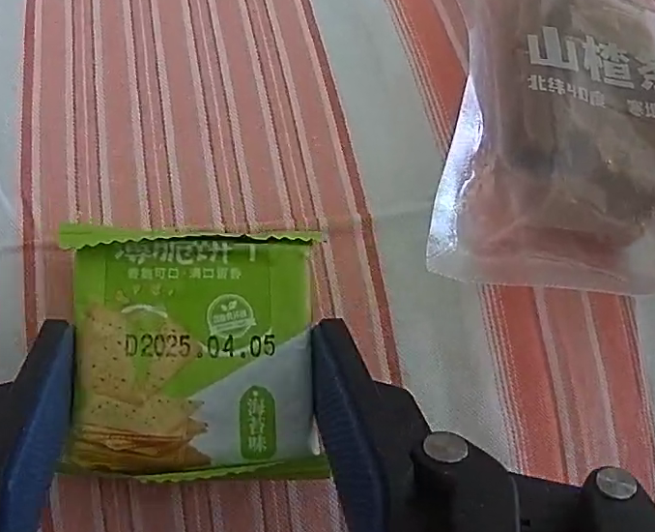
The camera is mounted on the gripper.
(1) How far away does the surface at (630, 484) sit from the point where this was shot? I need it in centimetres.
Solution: 8.0
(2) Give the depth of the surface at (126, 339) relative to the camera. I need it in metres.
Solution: 0.108
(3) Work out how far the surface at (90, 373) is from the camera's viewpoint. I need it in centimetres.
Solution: 10.7
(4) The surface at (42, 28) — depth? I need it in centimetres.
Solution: 14.4
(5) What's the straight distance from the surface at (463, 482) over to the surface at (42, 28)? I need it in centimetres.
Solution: 15.3
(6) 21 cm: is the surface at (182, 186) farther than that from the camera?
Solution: no
